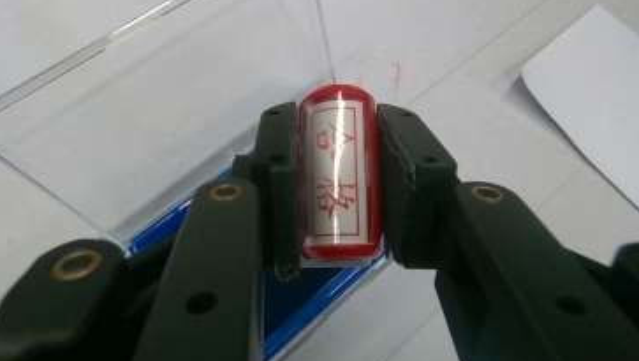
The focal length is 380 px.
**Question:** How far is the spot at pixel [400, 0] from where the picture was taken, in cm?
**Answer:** 25.2

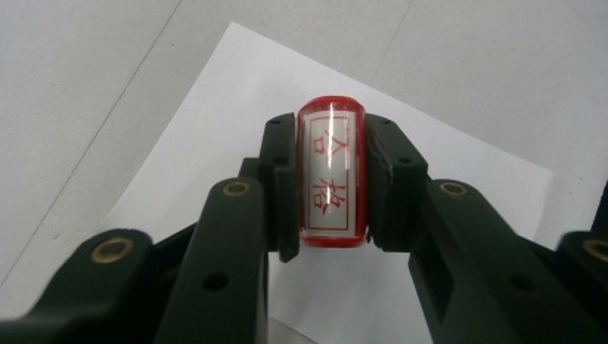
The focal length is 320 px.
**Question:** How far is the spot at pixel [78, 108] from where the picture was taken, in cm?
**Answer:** 13.4

